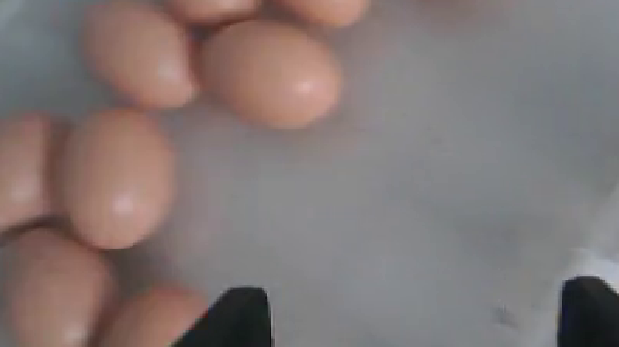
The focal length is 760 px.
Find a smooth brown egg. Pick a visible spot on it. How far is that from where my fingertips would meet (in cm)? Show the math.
Where the fingertips would meet: pixel (414, 340), depth ≈ 12.0 cm
Smooth brown egg: pixel (59, 284), depth ≈ 27.3 cm
Ahead = object depth - fingertip depth = 27.3 - 12.0 = 15.3 cm
Right of the fingertips ≈ -12.4 cm
Down from the fingertips ≈ 2.3 cm
Distance = √(ahead² + right² + down²) = √(15.3² + (-12.4)² + 2.3²) = 19.8 cm
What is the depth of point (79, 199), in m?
0.28
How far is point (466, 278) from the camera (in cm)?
28.9
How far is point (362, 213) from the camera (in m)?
0.30
